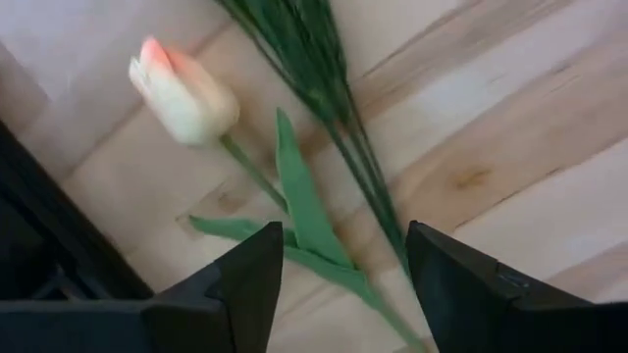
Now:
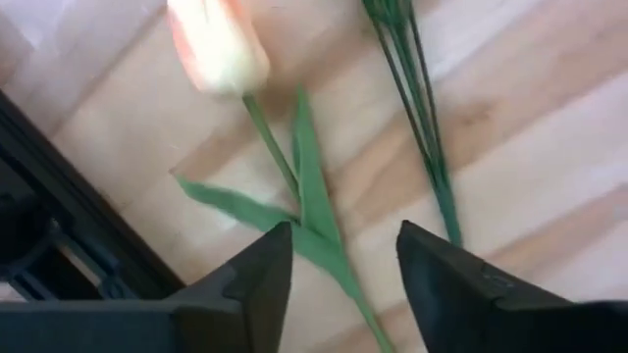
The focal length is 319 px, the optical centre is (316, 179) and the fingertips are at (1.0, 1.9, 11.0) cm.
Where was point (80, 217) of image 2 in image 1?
[83, 259]
